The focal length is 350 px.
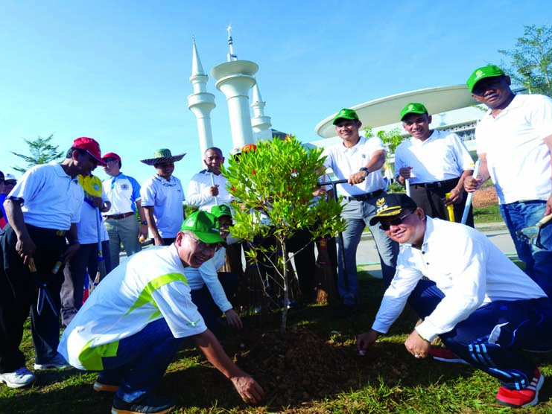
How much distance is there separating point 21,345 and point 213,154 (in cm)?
306

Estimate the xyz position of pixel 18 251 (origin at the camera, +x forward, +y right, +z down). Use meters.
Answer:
(2.87, -2.13, 0.37)

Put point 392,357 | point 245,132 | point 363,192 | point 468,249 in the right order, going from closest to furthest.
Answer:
point 468,249 → point 392,357 → point 363,192 → point 245,132

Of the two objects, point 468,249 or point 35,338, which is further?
point 35,338

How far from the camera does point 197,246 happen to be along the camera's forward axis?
2.22m

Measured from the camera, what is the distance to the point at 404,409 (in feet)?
6.93

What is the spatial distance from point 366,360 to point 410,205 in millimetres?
1281

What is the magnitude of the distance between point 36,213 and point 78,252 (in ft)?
3.59

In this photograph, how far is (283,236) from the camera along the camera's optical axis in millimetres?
2915

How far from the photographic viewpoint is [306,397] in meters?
2.28

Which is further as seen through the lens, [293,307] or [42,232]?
[293,307]

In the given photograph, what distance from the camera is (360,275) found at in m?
5.88

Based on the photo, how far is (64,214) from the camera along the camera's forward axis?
323 centimetres

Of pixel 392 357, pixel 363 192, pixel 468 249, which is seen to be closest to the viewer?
pixel 468 249

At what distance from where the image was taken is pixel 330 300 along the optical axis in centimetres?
430

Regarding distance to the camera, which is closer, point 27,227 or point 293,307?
point 27,227

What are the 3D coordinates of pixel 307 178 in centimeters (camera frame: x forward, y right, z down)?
(274, 25, -23)

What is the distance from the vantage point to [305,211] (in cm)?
275

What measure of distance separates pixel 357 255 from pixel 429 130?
4996mm

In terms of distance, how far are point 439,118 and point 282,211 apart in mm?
44576

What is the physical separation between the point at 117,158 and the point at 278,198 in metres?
4.38

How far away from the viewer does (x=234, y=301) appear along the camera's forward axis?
418 cm

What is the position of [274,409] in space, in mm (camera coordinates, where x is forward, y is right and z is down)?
(2207, -10, 1282)
